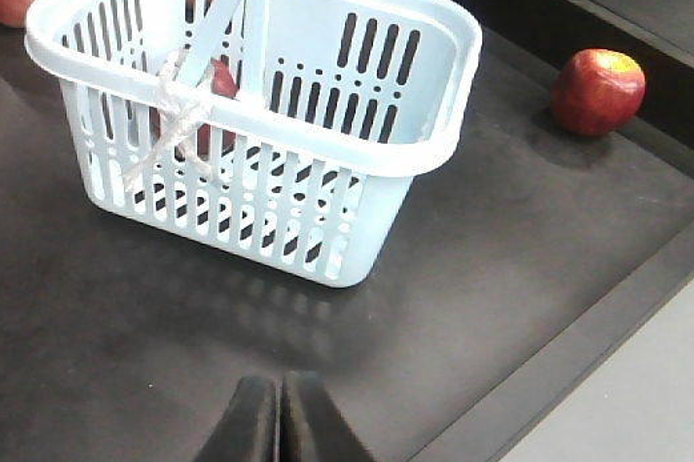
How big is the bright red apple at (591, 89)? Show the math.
True size: about 7.3 cm
Opposite edges: (560, 74), (634, 111)
Apparent size = sqrt((634 - 560)^2 + (111 - 74)^2) = 83 px
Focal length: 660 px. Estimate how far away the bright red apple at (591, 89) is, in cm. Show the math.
Distance = focal length * true size / apparent size = 660 * 7.3 / 83 = 58.0 cm
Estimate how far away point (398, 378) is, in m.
0.429
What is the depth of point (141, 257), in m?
0.471
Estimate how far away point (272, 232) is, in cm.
46.4
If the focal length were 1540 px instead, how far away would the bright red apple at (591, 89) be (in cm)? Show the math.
Distance = focal length * true size / apparent size = 1540 * 7.3 / 83 = 135.4 cm
